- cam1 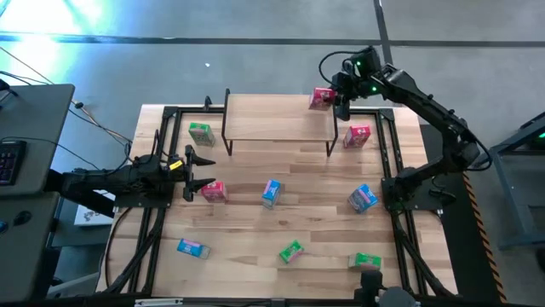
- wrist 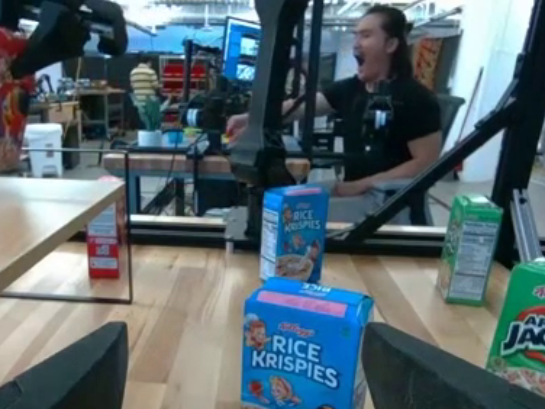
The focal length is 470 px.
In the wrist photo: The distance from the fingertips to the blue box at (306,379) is 7.7 inches.
